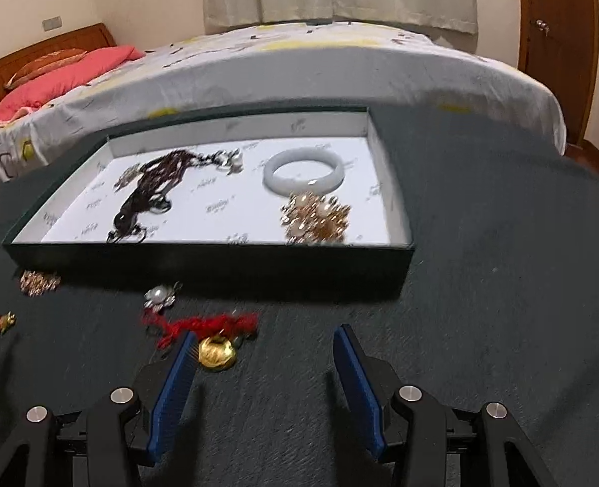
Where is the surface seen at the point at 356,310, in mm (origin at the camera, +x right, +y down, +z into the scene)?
(30, 35, 159)

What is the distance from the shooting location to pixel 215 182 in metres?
0.262

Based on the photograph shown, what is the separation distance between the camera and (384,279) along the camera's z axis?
15.8 cm

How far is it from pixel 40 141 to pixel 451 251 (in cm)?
98.9

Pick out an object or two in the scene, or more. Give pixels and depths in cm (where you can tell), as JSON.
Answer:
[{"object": "red cord", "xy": [215, 326]}, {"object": "pearl brooch", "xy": [160, 297], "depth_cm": 16.5}]

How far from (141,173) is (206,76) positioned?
335 mm

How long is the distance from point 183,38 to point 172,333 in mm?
2182

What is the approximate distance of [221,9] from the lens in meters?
1.438

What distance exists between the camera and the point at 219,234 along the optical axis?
8.27 inches

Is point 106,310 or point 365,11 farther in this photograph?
point 365,11

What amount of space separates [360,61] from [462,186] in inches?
13.82

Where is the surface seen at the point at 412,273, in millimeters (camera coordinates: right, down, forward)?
(68, 17, 174)

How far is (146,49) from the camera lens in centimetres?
167.0

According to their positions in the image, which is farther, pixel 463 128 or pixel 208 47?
pixel 208 47

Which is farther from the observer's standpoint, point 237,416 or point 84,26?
point 84,26

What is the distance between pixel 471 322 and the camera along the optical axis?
5.73 inches

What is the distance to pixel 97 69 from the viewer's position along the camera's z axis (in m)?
1.054

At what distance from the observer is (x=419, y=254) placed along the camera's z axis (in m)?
0.185
